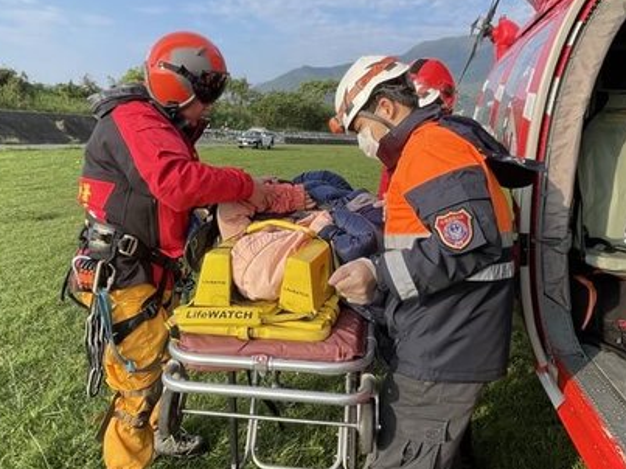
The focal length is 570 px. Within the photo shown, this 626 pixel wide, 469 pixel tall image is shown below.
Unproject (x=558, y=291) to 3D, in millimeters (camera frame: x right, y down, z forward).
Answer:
(1237, 283, 2912)

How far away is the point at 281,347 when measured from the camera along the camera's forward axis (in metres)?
1.98

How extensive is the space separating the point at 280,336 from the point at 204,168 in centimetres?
93

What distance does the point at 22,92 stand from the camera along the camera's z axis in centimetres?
4363

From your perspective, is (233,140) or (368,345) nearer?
(368,345)

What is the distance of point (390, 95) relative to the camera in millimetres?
2110

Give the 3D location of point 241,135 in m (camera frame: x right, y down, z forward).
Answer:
(-4.48, -6.20, 35.43)

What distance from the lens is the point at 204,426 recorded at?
3.60 m

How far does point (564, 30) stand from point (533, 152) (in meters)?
0.59

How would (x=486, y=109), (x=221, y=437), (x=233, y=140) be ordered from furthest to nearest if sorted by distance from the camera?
(x=233, y=140)
(x=486, y=109)
(x=221, y=437)

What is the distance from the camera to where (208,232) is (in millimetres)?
2782

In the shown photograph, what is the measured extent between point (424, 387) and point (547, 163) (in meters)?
1.42

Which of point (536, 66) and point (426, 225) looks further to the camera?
point (536, 66)

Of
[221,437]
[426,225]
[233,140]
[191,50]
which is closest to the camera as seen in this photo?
[426,225]

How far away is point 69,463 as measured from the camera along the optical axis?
3097mm

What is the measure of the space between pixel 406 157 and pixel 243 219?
3.09 ft

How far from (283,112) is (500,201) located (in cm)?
5991

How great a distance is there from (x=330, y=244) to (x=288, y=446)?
62.1 inches

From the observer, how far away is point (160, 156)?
2435 millimetres

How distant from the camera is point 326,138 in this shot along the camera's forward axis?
166ft

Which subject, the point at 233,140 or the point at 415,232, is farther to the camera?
the point at 233,140

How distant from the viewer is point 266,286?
6.79ft

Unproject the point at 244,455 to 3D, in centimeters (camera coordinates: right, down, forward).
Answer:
(-35, 111, 288)
